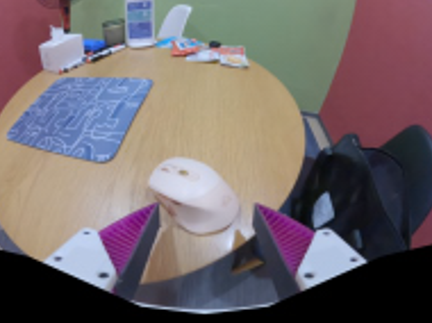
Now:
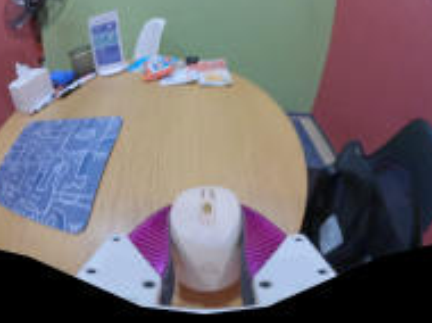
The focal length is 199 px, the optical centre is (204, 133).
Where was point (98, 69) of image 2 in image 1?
[129, 41]
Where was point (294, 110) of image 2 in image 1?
[303, 110]
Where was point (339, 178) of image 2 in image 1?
[335, 161]
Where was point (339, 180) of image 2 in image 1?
[335, 163]
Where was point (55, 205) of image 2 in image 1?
[85, 140]
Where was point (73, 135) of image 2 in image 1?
[106, 89]
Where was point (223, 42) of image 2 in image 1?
[244, 34]
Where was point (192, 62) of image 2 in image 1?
[214, 46]
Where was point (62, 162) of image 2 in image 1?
[94, 108]
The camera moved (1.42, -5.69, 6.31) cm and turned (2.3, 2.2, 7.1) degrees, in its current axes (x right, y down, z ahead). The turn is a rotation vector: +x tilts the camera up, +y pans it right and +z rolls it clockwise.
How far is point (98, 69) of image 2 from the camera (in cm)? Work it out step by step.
Match in image 1: (129, 41)
Lens distortion: too large to triangulate
Estimated depth: about 54.6 cm
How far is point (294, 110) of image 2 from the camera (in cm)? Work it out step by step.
Match in image 1: (303, 110)
Lens distortion: too large to triangulate
Estimated depth: about 164.5 cm
